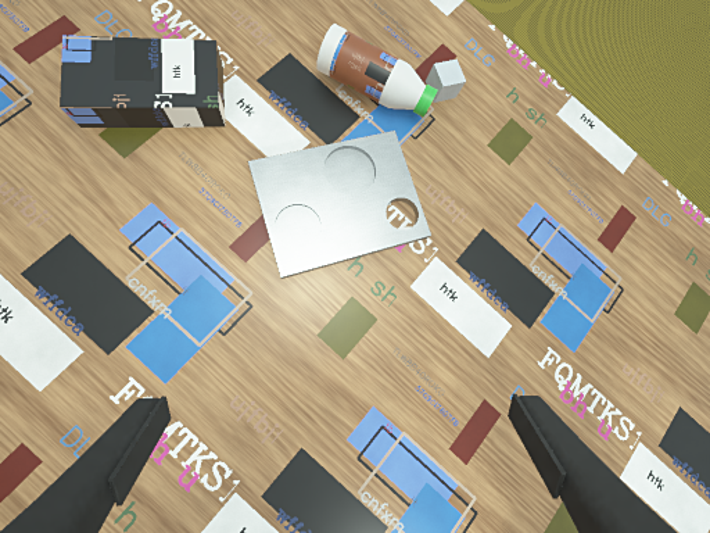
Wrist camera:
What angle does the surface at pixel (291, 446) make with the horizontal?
0°
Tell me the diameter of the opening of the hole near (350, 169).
5.5 cm
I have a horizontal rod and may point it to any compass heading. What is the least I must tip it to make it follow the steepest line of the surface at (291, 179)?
0°
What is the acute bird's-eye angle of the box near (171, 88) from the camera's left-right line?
6°
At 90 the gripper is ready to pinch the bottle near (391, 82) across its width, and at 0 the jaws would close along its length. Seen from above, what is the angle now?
26°
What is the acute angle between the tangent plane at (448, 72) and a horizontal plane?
0°
